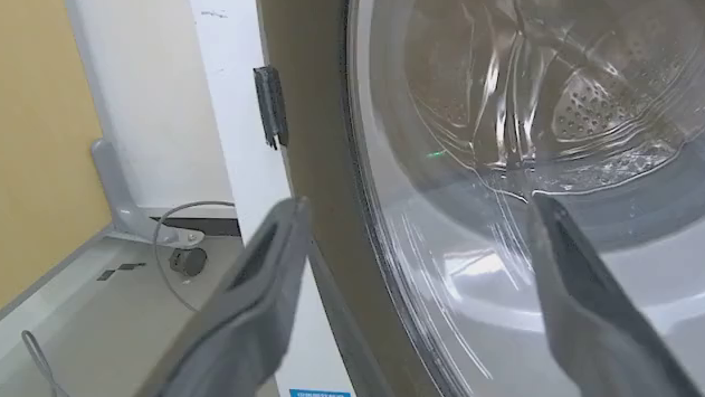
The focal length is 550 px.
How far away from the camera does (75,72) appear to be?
105.6 centimetres

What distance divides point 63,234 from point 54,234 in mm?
19

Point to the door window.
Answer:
(611, 72)

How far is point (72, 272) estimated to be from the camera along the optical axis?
3.610 ft

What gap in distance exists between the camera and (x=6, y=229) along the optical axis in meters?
0.955

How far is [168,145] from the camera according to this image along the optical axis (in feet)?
3.776

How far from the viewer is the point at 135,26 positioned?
104.2 cm

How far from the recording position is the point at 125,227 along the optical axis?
1.176 metres

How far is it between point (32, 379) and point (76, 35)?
0.597 meters

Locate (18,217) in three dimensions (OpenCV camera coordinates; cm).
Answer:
(-55.0, 3.1, 97.5)

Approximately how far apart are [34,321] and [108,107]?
0.413 meters

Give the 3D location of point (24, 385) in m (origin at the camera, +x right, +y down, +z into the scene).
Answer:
(-0.505, 0.289, 0.912)

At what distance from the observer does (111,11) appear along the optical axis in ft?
3.402

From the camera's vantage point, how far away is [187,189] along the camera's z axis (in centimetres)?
119.0
